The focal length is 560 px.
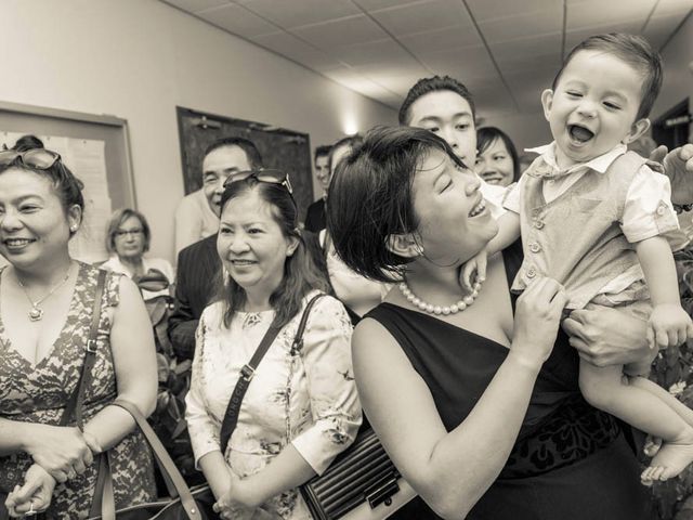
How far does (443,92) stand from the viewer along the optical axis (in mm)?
2014

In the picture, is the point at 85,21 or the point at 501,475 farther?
the point at 85,21

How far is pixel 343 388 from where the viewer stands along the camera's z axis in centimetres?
153

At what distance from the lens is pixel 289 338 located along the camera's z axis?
1.59 meters

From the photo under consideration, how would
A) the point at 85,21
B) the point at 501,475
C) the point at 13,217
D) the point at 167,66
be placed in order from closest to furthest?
the point at 501,475 < the point at 13,217 < the point at 85,21 < the point at 167,66

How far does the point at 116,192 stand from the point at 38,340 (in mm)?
2905

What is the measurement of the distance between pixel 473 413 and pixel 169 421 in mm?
1475

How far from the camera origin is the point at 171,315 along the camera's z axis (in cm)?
232

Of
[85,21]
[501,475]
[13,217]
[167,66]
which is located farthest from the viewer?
[167,66]

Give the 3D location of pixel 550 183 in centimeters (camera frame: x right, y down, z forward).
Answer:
(47, -18, 129)

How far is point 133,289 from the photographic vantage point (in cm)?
166

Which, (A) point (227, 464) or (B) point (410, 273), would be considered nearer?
(B) point (410, 273)

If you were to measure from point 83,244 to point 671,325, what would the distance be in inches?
149

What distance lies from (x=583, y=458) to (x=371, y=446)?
0.58 m

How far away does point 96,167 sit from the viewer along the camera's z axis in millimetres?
3984

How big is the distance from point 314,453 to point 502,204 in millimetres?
801

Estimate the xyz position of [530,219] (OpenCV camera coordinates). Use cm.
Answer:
(42, -9, 126)

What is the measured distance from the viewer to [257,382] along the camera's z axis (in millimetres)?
1536

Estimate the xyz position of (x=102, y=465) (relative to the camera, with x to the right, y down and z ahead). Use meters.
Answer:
(-0.66, 0.56, 1.51)

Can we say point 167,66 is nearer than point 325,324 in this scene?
No

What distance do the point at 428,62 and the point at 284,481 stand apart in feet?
22.7

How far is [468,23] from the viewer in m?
5.90

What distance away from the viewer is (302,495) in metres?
1.51
